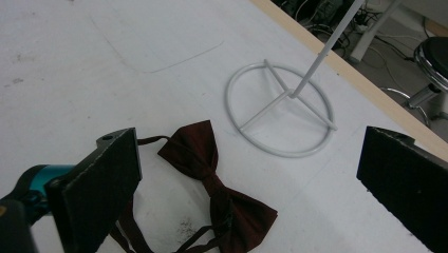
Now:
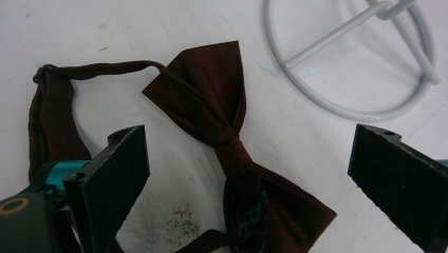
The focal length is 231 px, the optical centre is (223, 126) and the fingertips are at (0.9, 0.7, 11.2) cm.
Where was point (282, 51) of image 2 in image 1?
[238, 121]
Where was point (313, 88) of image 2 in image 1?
[259, 141]
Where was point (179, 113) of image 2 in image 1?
[179, 163]
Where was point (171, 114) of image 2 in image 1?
[175, 164]
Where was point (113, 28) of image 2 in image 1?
[136, 119]
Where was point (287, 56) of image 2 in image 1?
[241, 123]
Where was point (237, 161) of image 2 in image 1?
[215, 186]
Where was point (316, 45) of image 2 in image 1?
[258, 115]
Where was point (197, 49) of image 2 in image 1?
[187, 126]
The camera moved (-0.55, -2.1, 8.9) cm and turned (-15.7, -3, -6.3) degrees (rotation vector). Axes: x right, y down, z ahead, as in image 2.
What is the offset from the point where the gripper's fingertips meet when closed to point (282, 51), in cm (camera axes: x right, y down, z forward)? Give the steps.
Match in image 1: (238, 121)
Lens distortion: small
Corrected for the turn = (238, 121) rotated by (15.7, 3, 6.3) degrees = (255, 58)
Disparity in x = 255 - 282 = -27 px
Pixels from centre = 255 - 223 = 32 px
Depth = (focal length · move right - pixels from centre · move ahead) / disparity = (231 · (-0.55) - 32 · 8.9) / (-27) = (-127.05 - 284.8) / (-27) = -411.85 / (-27) = 15.3 cm
Right of the camera = (x - centre x) · depth / focal length = (282 - 223) · 15.3 / 231 = 3.9 cm
Down from the camera = (y - centre y) · depth / focal length = (51 - 126) · 15.3 / 231 = -5.0 cm
Offset = (right, down, depth) - fingertips = (3.9, -5.0, 15.3) - (0.9, 0.7, 11.2) = (3.0, -5.7, 4.1) cm
Is that point where the fingertips would close? no
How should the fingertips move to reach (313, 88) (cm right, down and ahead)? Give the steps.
Match in image 1: (259, 141)
Lens distortion: small
Corrected for the turn = (259, 141) rotated by (15.7, 3, 6.3) degrees = (274, 82)
Disparity in x = 274 - 313 = -39 px
Pixels from centre = 274 - 223 = 51 px
Depth = (focal length · move right - pixels from centre · move ahead) / disparity = (231 · (-0.55) - 51 · 8.9) / (-39) = (-127.05 - 453.9) / (-39) = -580.95 / (-39) = 14.9 cm
Right of the camera = (x - centre x) · depth / focal length = (313 - 223) · 14.9 / 231 = 5.8 cm
Down from the camera = (y - centre y) · depth / focal length = (88 - 126) · 14.9 / 231 = -2.5 cm
Offset = (right, down, depth) - fingertips = (5.8, -2.5, 14.9) - (0.9, 0.7, 11.2) = (4.9, -3.2, 3.7) cm
Is that point where the fingertips would close? no
